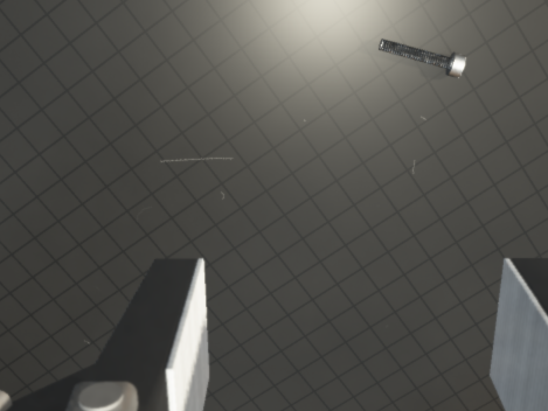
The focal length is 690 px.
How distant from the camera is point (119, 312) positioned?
0.38m

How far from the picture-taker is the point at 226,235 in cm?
36.3

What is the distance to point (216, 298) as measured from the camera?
0.38m

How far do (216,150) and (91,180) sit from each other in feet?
0.22

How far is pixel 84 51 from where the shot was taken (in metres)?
0.33

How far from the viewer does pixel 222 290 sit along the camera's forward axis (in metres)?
0.37

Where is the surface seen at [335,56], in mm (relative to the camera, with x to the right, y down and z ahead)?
(30, -72, 330)

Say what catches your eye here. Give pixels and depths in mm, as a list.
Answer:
- bolt (425, 56): 321 mm

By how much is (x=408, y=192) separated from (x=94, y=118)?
0.534 ft

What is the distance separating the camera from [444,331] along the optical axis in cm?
38.0

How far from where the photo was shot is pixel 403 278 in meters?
0.37

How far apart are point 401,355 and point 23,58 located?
25.2 cm

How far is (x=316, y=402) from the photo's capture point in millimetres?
398

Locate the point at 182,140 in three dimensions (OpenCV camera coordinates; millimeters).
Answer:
(-46, -33, 346)

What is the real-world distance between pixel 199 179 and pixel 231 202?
0.068ft
